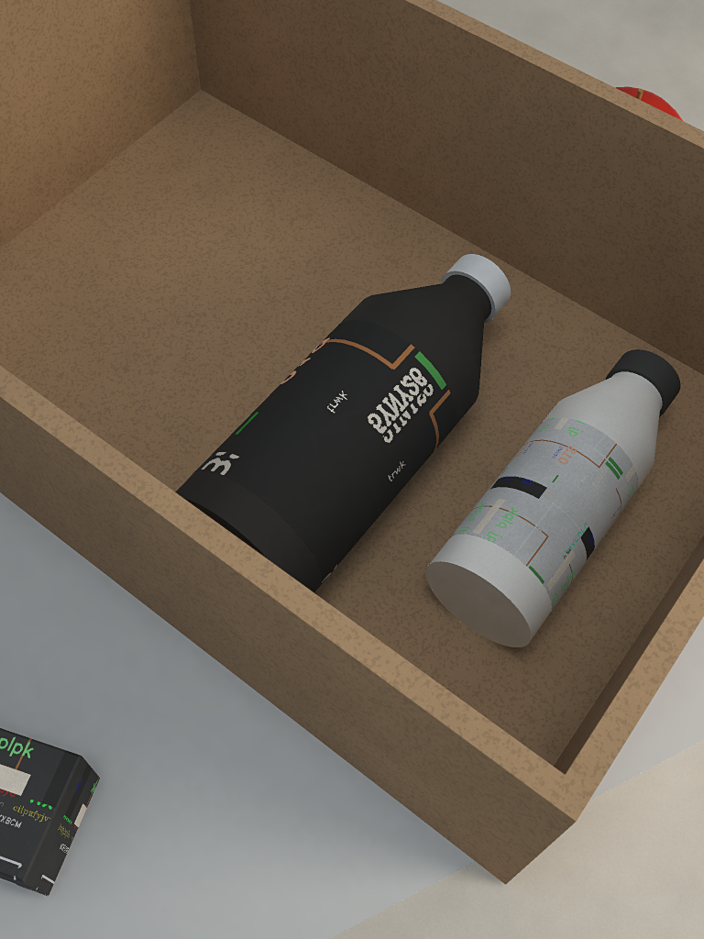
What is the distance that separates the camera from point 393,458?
400 mm

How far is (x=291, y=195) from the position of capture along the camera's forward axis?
539 mm

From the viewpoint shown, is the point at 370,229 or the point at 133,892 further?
the point at 370,229

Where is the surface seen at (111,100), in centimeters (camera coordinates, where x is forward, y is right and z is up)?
(52.3, -12.5, 19.1)

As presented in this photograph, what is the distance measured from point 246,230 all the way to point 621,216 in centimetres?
19.2

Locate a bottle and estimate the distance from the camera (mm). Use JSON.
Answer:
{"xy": [554, 502], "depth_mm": 394}

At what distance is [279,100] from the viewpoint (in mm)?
542

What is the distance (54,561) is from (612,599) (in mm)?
239

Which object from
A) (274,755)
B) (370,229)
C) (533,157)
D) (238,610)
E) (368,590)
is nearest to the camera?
(238,610)

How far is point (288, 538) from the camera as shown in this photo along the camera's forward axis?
0.372 m

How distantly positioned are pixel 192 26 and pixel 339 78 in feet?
0.331

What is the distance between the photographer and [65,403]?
470 millimetres

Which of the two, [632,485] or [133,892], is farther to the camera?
[632,485]

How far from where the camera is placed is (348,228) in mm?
529

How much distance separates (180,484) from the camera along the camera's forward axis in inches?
17.73

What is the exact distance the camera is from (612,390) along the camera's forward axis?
0.428 metres

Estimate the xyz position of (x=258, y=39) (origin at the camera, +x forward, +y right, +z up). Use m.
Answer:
(0.518, -0.048, 0.220)

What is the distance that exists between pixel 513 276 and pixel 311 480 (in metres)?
0.197
